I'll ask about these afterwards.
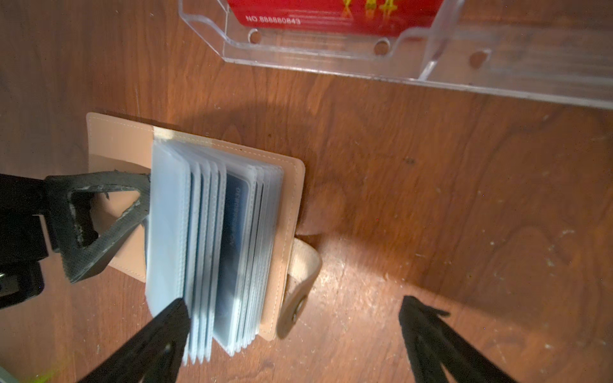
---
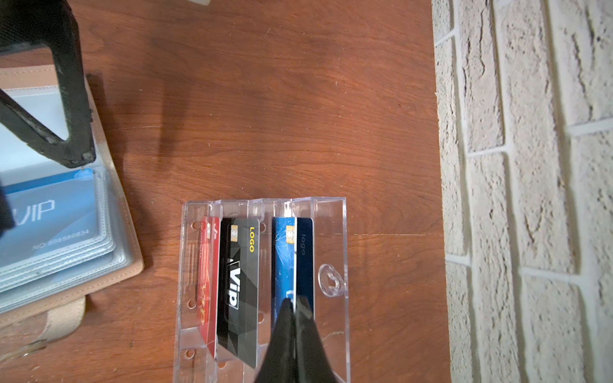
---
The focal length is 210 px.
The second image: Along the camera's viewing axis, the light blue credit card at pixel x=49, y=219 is fourteen centimetres out.
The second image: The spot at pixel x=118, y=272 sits seventeen centimetres from the camera.
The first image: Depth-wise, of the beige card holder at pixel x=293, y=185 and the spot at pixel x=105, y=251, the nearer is the beige card holder at pixel x=293, y=185.
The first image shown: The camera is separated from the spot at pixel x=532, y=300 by nine centimetres.
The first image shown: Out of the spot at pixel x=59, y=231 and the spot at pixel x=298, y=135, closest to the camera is the spot at pixel x=298, y=135.
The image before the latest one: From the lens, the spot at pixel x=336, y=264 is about twelve centimetres away.
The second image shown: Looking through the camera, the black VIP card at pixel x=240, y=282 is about fourteen centimetres away.
